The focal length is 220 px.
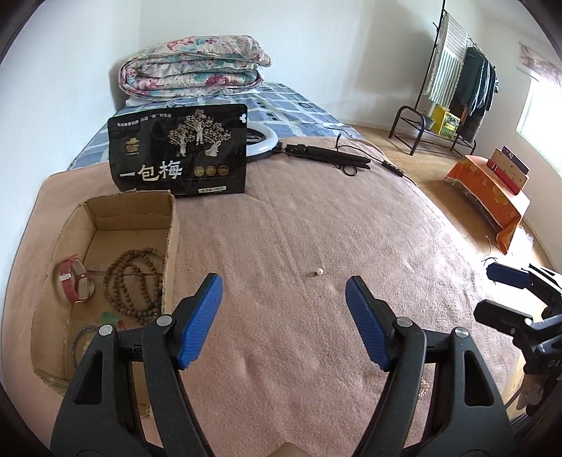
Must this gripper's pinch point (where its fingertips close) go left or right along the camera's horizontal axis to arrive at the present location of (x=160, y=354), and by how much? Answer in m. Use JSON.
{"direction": "left", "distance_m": 0.040}

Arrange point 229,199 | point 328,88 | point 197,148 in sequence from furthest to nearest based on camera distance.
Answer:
1. point 328,88
2. point 229,199
3. point 197,148

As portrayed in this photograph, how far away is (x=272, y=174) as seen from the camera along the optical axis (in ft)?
1.400

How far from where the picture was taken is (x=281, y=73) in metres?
1.333

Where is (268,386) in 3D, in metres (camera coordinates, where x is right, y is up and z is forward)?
(-0.013, -0.163, 0.169)

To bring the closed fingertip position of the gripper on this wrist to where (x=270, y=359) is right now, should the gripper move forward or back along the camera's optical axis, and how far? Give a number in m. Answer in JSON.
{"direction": "forward", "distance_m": 0.060}

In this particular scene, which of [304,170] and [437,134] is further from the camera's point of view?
[437,134]

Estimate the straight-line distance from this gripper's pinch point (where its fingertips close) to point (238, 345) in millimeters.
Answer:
124

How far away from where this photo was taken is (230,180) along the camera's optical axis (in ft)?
1.126

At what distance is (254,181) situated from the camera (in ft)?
1.319

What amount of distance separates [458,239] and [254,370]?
1.596 feet

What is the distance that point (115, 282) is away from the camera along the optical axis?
0.678 ft

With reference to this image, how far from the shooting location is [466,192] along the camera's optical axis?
1.211 meters

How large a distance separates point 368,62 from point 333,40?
15.71 inches

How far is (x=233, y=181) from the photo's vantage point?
34.6cm

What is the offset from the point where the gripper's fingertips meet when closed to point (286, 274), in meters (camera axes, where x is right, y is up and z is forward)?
(0.006, -0.032, 0.139)

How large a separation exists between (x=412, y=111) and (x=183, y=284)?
1980 mm

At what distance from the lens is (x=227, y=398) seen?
15.3cm

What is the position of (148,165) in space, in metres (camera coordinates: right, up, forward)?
(-0.210, 0.089, 0.289)

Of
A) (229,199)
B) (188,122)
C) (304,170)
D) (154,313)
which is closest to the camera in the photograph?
(154,313)

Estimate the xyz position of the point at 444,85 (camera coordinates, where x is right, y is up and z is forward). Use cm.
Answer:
(147.2, 123.1, 124.4)

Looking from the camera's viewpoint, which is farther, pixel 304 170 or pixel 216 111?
pixel 304 170

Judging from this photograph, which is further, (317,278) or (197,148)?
(197,148)

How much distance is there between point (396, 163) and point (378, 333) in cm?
159.5

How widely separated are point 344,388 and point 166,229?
1.007 ft

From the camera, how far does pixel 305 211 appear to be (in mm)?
359

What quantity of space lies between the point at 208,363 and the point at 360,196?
0.390 m
